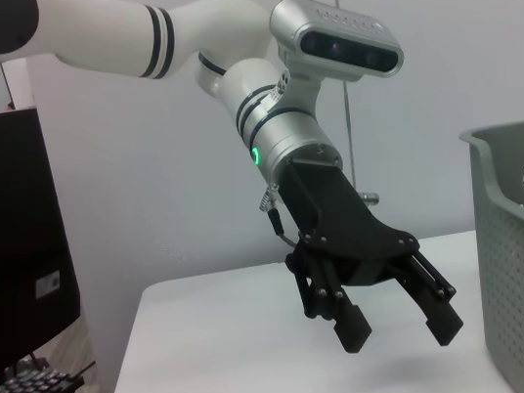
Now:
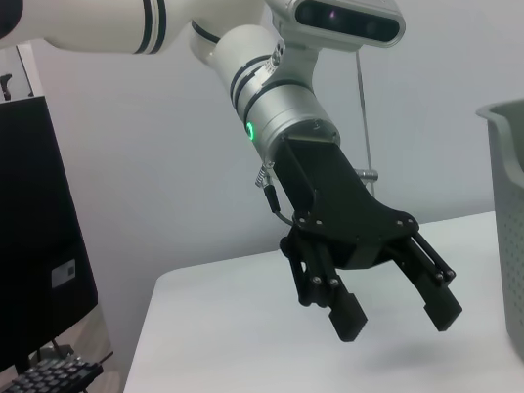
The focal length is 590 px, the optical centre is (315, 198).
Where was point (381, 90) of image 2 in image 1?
[368, 111]
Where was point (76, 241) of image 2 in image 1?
[62, 253]
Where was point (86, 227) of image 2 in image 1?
[74, 238]
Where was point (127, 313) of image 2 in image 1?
[112, 324]
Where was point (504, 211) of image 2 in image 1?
[485, 230]
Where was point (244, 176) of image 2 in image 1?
[233, 191]
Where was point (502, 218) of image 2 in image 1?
[483, 237]
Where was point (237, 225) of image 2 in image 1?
[224, 239]
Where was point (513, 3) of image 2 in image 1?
[495, 32]
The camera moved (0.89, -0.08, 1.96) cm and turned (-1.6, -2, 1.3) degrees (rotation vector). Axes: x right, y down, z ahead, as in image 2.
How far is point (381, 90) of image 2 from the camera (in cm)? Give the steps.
Same point in image 1: (368, 111)
Lens distortion: small
Without the rotation = (368, 111) rotated by (1.6, 2, -1.3) degrees = (387, 92)
Disparity in x = 387 - 381 = 6 px, too small to triangulate
Estimated depth: about 74.9 cm
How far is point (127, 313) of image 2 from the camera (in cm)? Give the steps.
Same point in image 1: (112, 324)
Lens distortion: small
Without the rotation = (112, 324) rotated by (1.6, 2, -1.3) degrees = (138, 310)
Disparity in x = 138 - 127 = 11 px
Pixels from centre = 138 - 315 = -177 px
Depth = (focal length * move right - pixels from centre * move ahead) / disparity = (590 * 0.89 - (-177) * 1.96) / 11 = (525.1 - (-346.92)) / 11 = 872.02 / 11 = 79.3 cm
